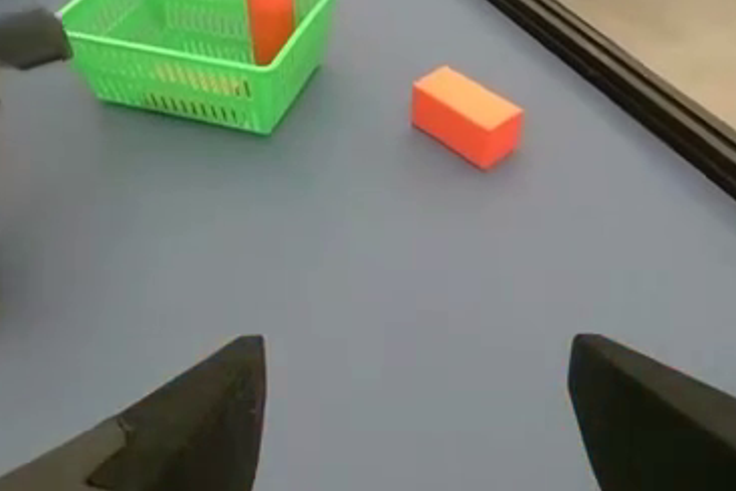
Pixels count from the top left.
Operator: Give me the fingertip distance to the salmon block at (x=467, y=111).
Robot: Estimated at 27.0 cm.
